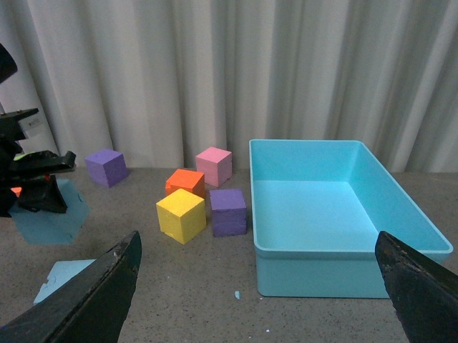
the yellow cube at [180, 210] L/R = left
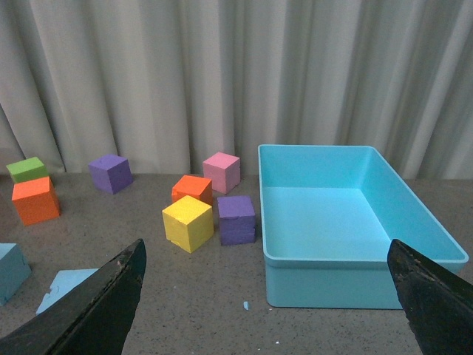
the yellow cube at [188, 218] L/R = left
